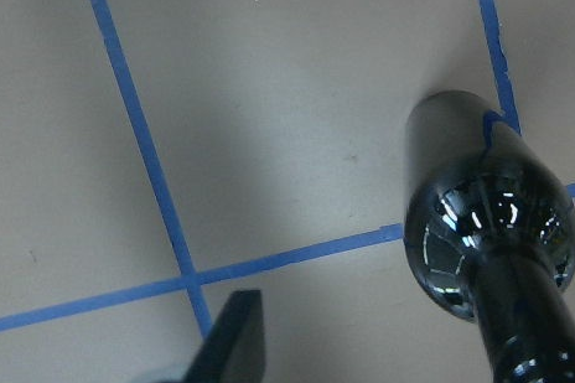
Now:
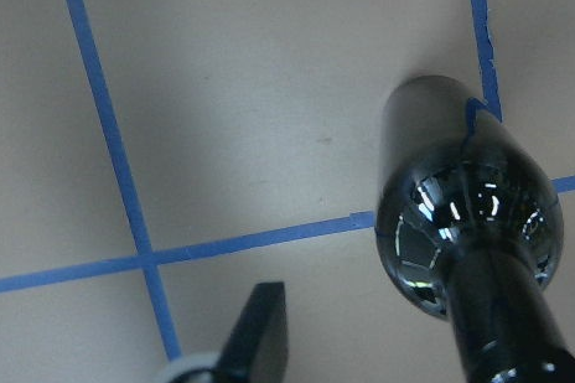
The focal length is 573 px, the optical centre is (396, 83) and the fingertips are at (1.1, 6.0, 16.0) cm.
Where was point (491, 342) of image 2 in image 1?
[512, 337]
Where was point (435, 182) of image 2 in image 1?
[457, 194]
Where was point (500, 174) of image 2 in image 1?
[517, 183]
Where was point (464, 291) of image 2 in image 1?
[488, 294]
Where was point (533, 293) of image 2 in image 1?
[552, 293]
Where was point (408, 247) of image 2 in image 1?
[435, 255]
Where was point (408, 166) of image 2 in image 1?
[431, 180]
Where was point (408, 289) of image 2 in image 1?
[438, 295]
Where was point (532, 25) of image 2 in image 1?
[542, 36]
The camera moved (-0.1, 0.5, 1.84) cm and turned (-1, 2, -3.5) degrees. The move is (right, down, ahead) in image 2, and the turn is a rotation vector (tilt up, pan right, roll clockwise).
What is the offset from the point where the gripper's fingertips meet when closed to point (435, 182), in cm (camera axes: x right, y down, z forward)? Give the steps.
Match in image 1: (457, 194)
Lens distortion: small
With the camera's turn undone = (457, 194) rotated by (1, -2, 3.5) degrees = (430, 186)
Disparity in x = 430 − 435 = -5 px, too small to triangulate
Depth by eye ≈ 20.2 cm
Right of the camera = (x − centre x) × depth ÷ focal length = (435 − 396) × 20.2 ÷ 573 = 1.4 cm
Down from the camera = (y − centre y) × depth ÷ focal length = (182 − 83) × 20.2 ÷ 573 = 3.5 cm
From the fingertips = (right, down, depth) − fingertips = (1.4, 3.5, 20.2) − (1.1, 6.0, 16.0) = (0.3, -2.5, 4.2) cm
If I closed now, would that point be between the fingertips? no
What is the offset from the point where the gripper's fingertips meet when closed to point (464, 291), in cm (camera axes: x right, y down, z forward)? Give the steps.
Match in image 1: (488, 294)
Lens distortion: small
With the camera's turn undone = (488, 294) rotated by (1, -2, 3.5) degrees = (455, 286)
Disparity in x = 455 − 464 = -9 px, too small to triangulate
Depth by eye ≈ 16.6 cm
Right of the camera = (x − centre x) × depth ÷ focal length = (464 − 396) × 16.6 ÷ 573 = 2.0 cm
Down from the camera = (y − centre y) × depth ÷ focal length = (291 − 83) × 16.6 ÷ 573 = 6.0 cm
From the fingertips = (right, down, depth) − fingertips = (2.0, 6.0, 16.6) − (1.1, 6.0, 16.0) = (0.9, 0.0, 0.6) cm
If I closed now, would that point be between the fingertips? maybe
